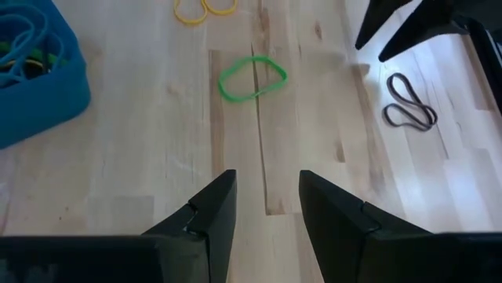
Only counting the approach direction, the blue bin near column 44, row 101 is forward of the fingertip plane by 5.1 cm.
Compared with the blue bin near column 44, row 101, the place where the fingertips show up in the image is lower.
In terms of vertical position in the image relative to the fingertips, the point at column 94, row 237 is further down.
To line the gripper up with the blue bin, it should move 13.1 cm left and 2.5 cm up.
